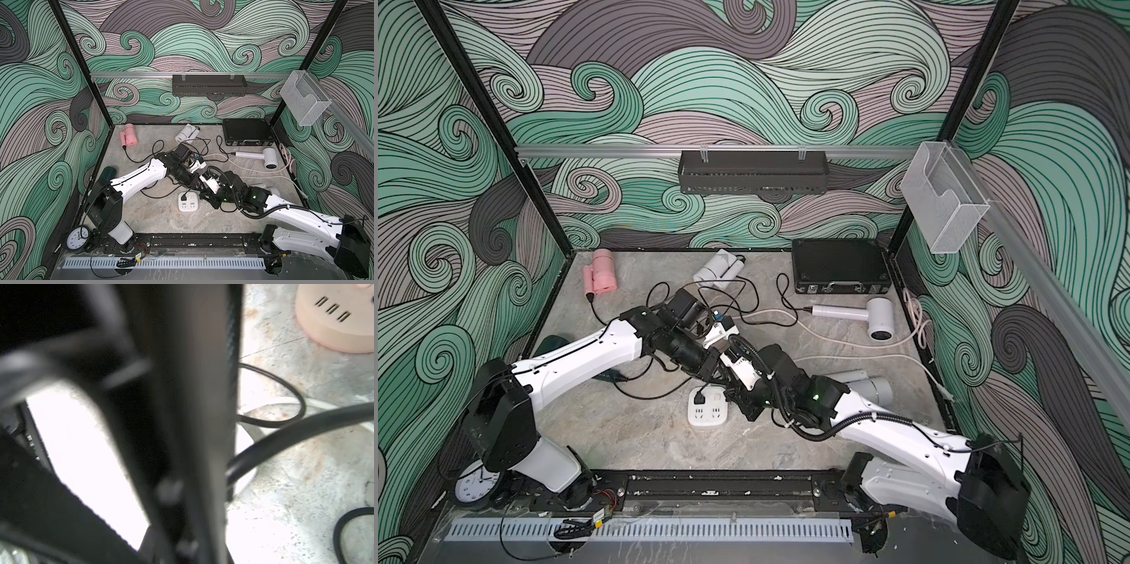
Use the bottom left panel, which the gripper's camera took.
The surface at 302,338 sits 25.2cm from the camera.
Relative to the camera, the peach hub at 366,297 sits at a depth of 21.7cm.
The surface at 358,317 is at a depth of 21.4cm.
In camera coordinates, the surface at 295,356 has a depth of 24.9cm.
In camera coordinates, the surface at 42,405 has a depth of 31.0cm.
